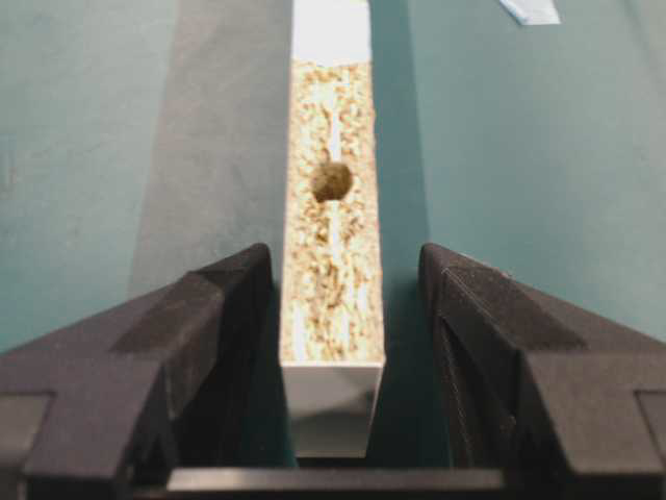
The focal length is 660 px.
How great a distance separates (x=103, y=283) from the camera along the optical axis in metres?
0.169

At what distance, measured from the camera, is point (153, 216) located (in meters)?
0.162

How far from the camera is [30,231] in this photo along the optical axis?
0.159 metres

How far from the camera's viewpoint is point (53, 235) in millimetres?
159

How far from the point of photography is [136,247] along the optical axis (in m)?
0.170

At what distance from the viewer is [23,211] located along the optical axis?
16.2 centimetres

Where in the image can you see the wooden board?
(332, 261)

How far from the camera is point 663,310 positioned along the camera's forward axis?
159 millimetres

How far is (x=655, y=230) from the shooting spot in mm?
171
